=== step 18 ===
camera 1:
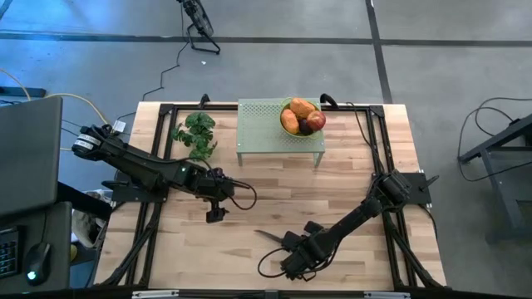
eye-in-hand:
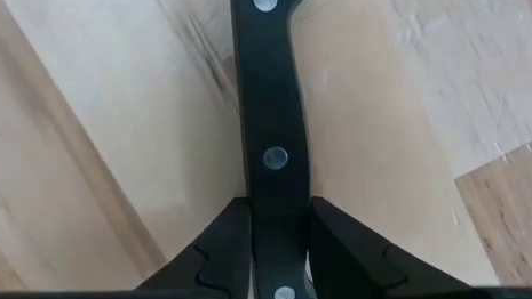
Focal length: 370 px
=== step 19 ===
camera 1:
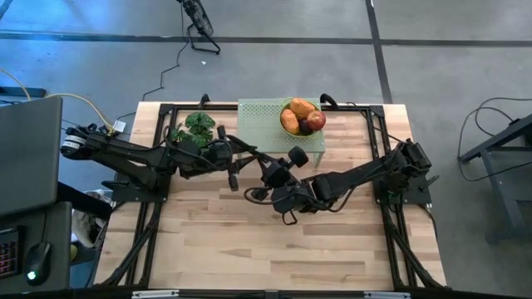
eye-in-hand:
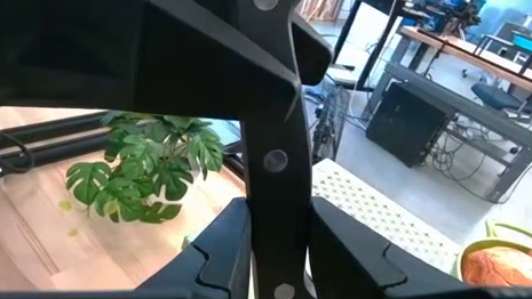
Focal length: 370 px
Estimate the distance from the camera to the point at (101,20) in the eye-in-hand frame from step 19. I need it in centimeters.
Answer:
The depth is 8.0 cm.
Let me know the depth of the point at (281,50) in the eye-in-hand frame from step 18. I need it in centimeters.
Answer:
The point at (281,50) in the eye-in-hand frame from step 18 sits about 9.1 cm away.
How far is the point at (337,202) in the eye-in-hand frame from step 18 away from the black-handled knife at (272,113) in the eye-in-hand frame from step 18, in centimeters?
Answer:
3.8 cm
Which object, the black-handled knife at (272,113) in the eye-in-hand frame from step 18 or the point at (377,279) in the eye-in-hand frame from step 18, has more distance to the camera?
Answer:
The black-handled knife at (272,113) in the eye-in-hand frame from step 18 lies farther out.
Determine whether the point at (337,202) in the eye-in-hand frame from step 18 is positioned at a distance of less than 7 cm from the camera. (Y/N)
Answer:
N
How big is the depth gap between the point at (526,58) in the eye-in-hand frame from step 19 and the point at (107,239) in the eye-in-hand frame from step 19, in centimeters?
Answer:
Roughly 214.9 cm farther from the camera.
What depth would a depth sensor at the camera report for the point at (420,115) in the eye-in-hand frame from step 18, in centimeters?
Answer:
Estimated at 10.9 cm.
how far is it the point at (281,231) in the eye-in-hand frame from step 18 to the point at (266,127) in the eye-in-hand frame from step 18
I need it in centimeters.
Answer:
Roughly 2.8 cm in a straight line.
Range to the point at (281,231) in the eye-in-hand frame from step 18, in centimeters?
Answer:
I'd say 9.8 cm.
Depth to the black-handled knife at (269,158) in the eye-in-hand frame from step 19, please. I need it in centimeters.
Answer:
That's 9.8 cm.
